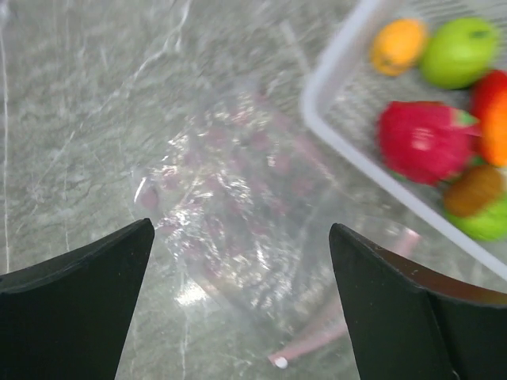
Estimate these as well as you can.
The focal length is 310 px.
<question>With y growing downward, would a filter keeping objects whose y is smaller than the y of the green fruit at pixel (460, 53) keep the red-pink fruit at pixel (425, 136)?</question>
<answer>no</answer>
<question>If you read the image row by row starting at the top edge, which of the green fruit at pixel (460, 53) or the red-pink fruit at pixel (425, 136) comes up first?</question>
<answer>the green fruit</answer>
